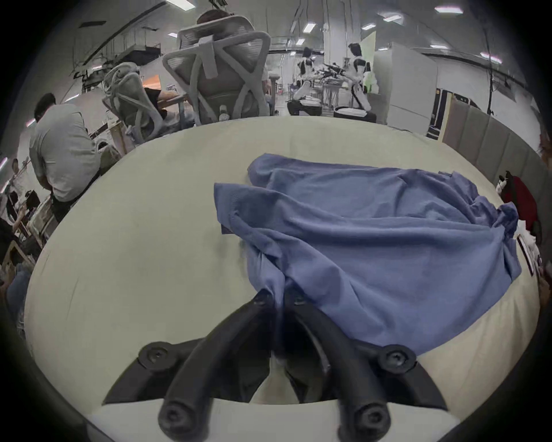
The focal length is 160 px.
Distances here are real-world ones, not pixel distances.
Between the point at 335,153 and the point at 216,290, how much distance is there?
33.8 centimetres

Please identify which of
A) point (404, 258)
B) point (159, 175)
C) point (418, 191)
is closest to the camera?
point (404, 258)

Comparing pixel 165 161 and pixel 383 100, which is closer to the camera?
pixel 165 161

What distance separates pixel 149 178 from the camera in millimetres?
308

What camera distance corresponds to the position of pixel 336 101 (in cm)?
264.2

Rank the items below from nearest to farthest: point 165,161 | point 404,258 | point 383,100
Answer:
point 404,258 < point 165,161 < point 383,100

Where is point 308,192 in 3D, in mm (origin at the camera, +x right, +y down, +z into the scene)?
(41, -37, 203)

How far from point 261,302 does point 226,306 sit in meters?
0.05

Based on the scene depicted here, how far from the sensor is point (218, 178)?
0.868 feet

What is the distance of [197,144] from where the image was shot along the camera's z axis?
43.9 centimetres

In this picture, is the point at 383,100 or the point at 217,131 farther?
the point at 383,100

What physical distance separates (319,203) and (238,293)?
0.13m

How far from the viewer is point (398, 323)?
0.09 m

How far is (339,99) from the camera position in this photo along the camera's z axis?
254.8 cm

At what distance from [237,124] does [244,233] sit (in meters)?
0.64

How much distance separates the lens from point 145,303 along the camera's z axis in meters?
0.12

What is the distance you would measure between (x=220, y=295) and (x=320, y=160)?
286 millimetres

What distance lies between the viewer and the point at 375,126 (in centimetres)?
60.2

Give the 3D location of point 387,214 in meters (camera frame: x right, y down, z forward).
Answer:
(0.134, -0.009, 0.171)

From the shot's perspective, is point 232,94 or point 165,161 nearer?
point 165,161

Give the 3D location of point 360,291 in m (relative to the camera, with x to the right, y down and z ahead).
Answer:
(0.069, 0.058, 0.117)

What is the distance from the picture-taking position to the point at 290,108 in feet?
9.05

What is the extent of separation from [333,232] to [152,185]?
35.7cm
